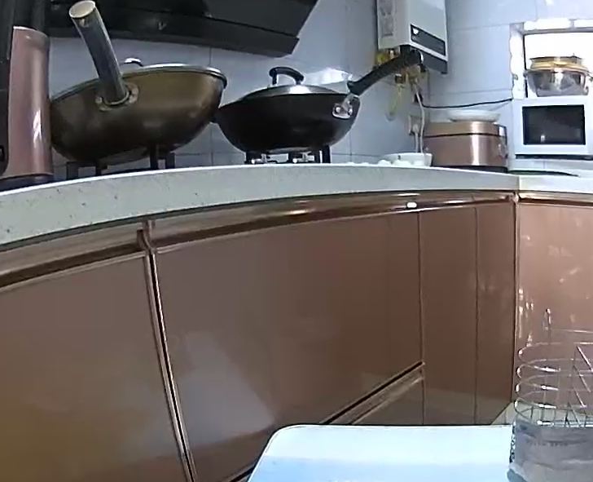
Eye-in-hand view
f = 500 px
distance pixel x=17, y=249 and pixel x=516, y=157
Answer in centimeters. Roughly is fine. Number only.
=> 186
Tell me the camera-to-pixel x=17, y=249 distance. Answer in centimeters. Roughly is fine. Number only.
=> 40
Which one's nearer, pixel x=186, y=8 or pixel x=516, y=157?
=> pixel x=186, y=8
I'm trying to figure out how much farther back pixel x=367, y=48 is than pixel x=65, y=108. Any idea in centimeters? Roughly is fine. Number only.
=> 108
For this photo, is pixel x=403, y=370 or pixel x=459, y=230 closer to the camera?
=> pixel x=403, y=370
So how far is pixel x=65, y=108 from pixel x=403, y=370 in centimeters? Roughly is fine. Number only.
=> 74
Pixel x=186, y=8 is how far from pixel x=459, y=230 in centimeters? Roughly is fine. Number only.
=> 83
